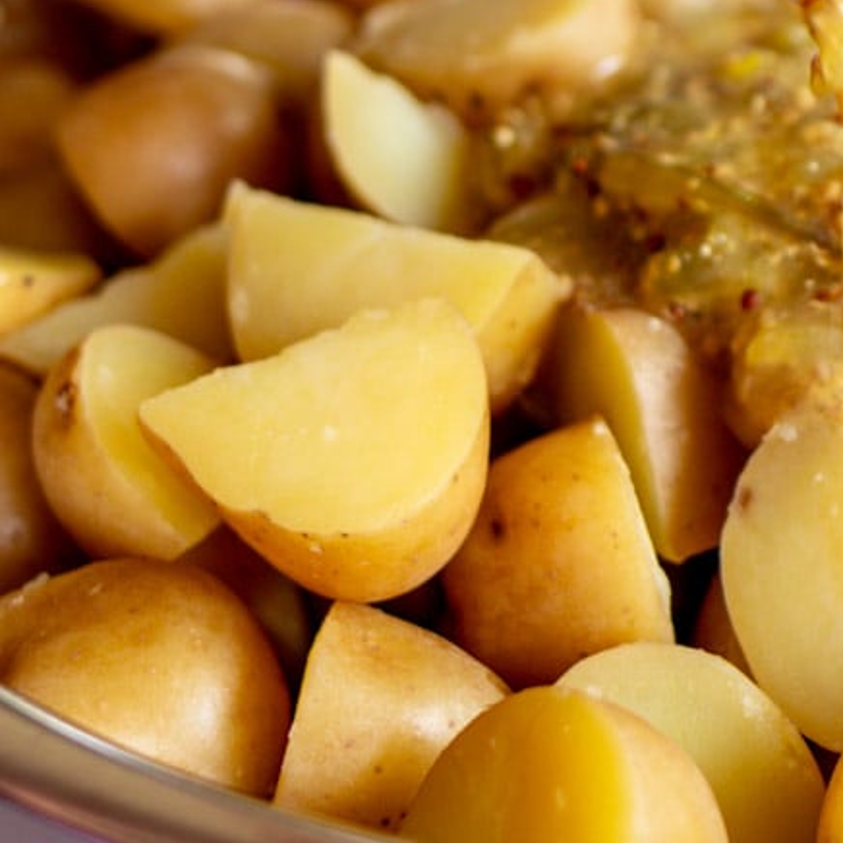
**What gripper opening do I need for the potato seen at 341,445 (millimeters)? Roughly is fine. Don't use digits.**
thirty-three millimetres

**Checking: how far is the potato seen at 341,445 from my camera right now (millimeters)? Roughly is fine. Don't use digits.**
four hundred twenty-nine millimetres

